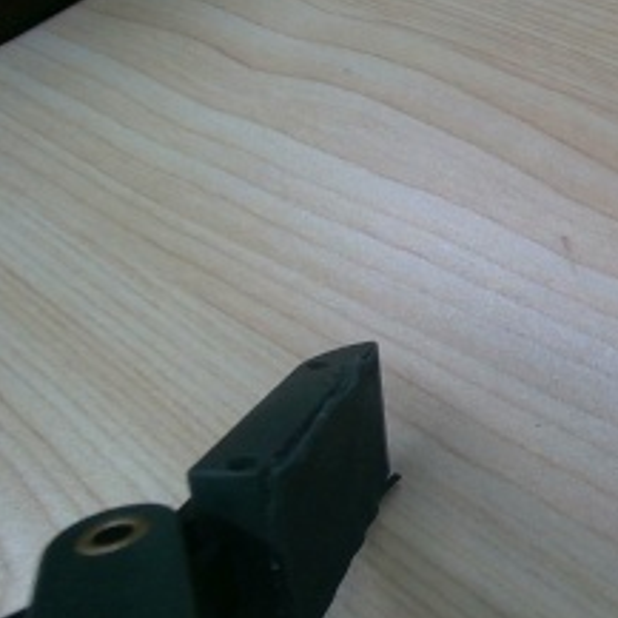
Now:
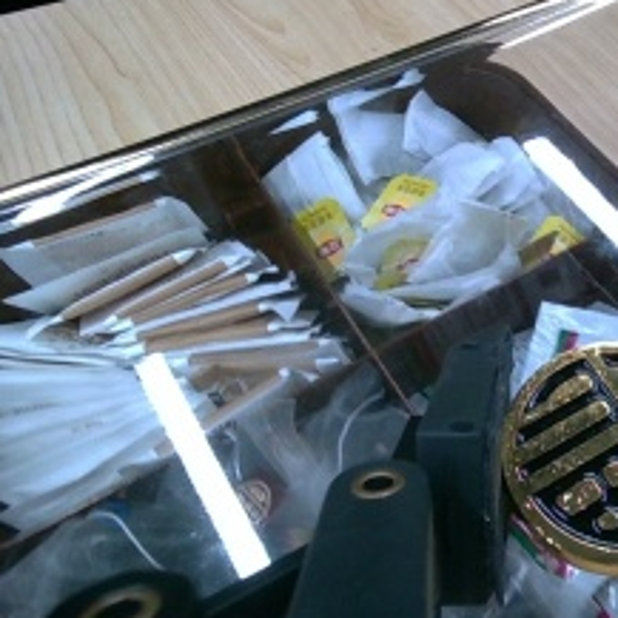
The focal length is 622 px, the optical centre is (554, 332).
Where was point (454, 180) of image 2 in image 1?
out of view
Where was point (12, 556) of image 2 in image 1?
out of view
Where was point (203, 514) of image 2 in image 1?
out of view
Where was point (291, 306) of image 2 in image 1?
out of view
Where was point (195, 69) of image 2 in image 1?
out of view
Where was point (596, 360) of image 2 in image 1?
moved
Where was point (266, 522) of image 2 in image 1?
out of view
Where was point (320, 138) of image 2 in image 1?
out of view
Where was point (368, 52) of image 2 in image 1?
out of view
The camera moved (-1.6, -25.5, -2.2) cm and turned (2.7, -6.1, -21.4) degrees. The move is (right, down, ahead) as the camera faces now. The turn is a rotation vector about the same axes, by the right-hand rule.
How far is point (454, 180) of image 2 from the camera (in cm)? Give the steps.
Match in image 1: out of view, so can't triangulate
Depth ≈ 26.9 cm
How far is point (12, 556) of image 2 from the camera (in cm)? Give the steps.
Match in image 1: out of view, so can't triangulate
Depth ≈ 17.3 cm
